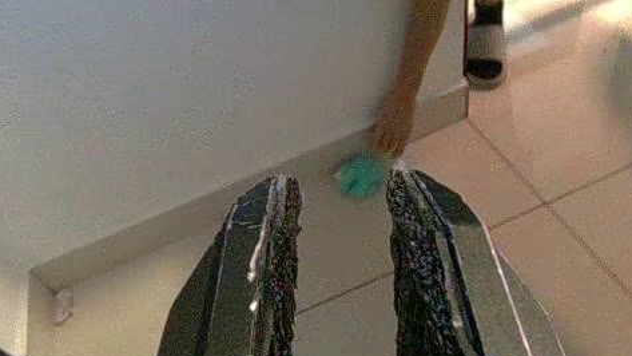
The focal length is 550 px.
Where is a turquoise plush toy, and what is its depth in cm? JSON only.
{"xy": [361, 175], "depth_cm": 98.8}
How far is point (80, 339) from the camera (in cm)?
91.4
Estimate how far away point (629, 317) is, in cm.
78.4
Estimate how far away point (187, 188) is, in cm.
92.4
